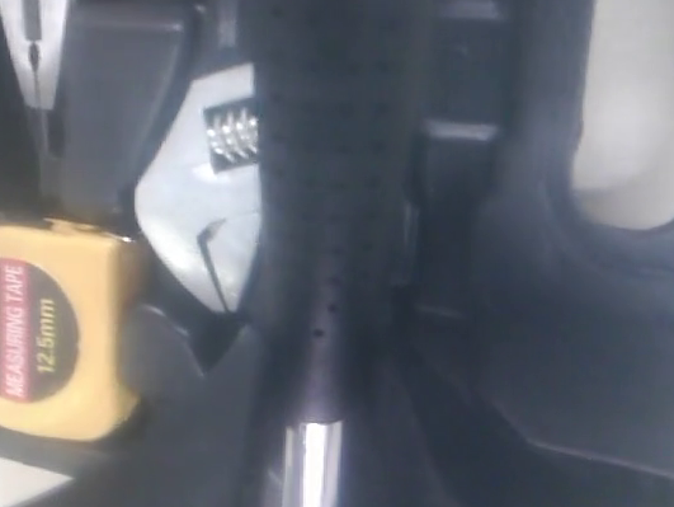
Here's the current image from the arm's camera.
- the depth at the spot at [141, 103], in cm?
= 14.5
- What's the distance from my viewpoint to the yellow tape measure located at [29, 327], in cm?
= 16.6
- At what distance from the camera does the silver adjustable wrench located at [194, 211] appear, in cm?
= 14.8
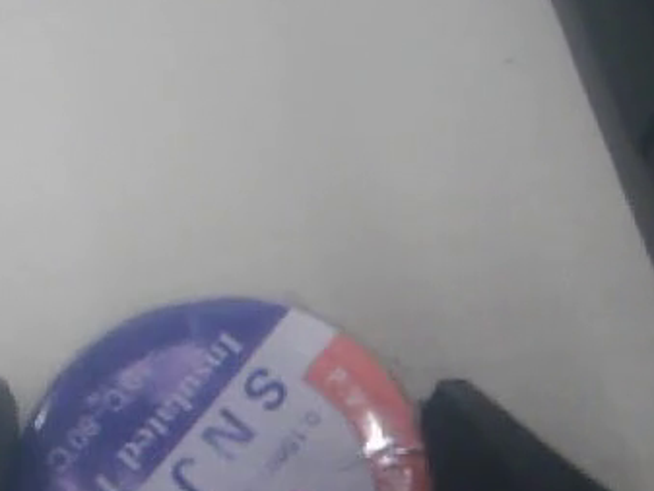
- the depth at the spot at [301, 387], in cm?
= 11.7
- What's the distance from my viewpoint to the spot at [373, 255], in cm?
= 14.9
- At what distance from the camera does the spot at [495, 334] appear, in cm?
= 14.6
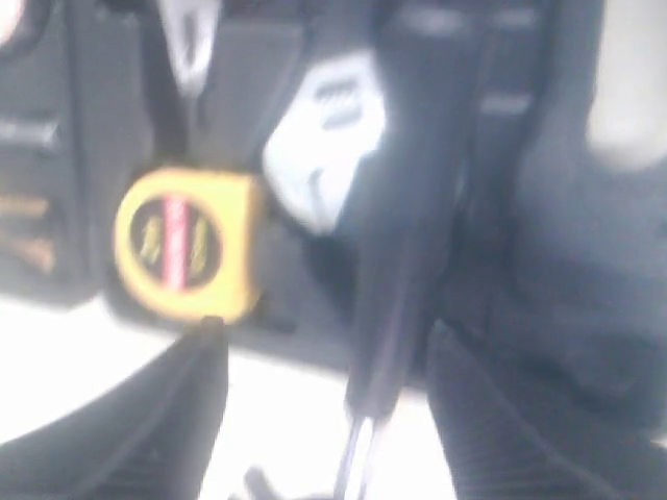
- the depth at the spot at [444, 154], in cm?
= 15.9
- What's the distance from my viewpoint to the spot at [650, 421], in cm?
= 15.7
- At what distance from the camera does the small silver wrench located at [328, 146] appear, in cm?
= 17.1
